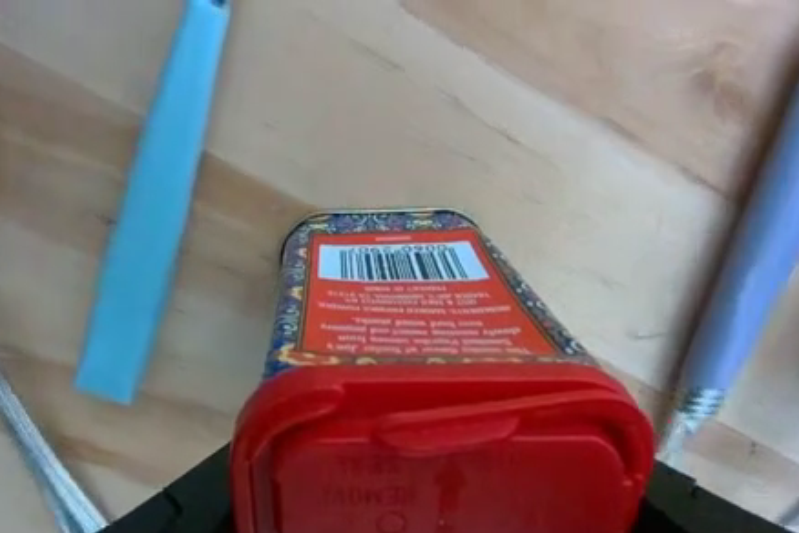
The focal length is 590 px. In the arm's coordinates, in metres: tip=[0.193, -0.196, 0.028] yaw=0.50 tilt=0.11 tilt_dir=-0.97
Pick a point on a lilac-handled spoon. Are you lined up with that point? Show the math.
Lilac-handled spoon: at (785, 201)
Spot straight below the gripper: (406, 437)
Offset right in the image: about 0.084 m
Offset up in the image: about 0.035 m
Image right, in the arm's axes = (cos(yaw), sin(yaw)) = (cos(0.50), sin(0.50)) = (0.878, 0.479)
Image up, in the arm's axes = (-sin(yaw), cos(yaw)) = (-0.479, 0.878)
Move = offset right * image right + offset up * image up = 0.084 * (0.878, 0.479) + 0.035 * (-0.479, 0.878) = (0.057, 0.071) m
Target = tip + move = (0.193, -0.196) + (0.057, 0.071) = (0.250, -0.125) m
Length of the move = sqrt(0.057^2 + 0.071^2) = 0.091 m
Lined up (within 0.02 m)? 0.091 >= 0.02, so no
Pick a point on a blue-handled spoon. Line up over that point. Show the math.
Blue-handled spoon: at (157, 201)
Spot straight below the gripper: (406, 437)
Offset right in the image: about -0.051 m
Offset up in the image: about 0.036 m
Image right, in the arm's axes = (cos(yaw), sin(yaw)) = (cos(0.50), sin(0.50)) = (0.878, 0.479)
Image up, in the arm's axes = (-sin(yaw), cos(yaw)) = (-0.479, 0.878)
Move = offset right * image right + offset up * image up = -0.051 * (0.878, 0.479) + 0.036 * (-0.479, 0.878) = (-0.062, 0.007) m
Target = tip + move = (0.193, -0.196) + (-0.062, 0.007) = (0.131, -0.189) m
Length of the move = sqrt((-0.062)^2 + 0.007^2) = 0.062 m
Already lined up (within 0.02 m)? 0.062 >= 0.02, so no
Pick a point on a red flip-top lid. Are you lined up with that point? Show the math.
Red flip-top lid: at (424, 455)
Spot straight below the gripper: (406, 437)
Offset right in the image: about -0.003 m
Offset up in the image: about 0.027 m (measured parallel to the ground, though from here the point appears below the landing spot)
Image right, in the arm's axes = (cos(yaw), sin(yaw)) = (cos(0.50), sin(0.50)) = (0.878, 0.479)
Image up, in the arm's axes = (-sin(yaw), cos(yaw)) = (-0.479, 0.878)
Move = offset right * image right + offset up * image up = -0.003 * (0.878, 0.479) + 0.027 * (-0.479, 0.878) = (-0.016, 0.022) m
Target = tip + move = (0.193, -0.196) + (-0.016, 0.022) = (0.177, -0.174) m
Length of the move = sqrt((-0.016)^2 + 0.022^2) = 0.027 m
Lined up (within 0.02 m)? 0.027 >= 0.02, so no
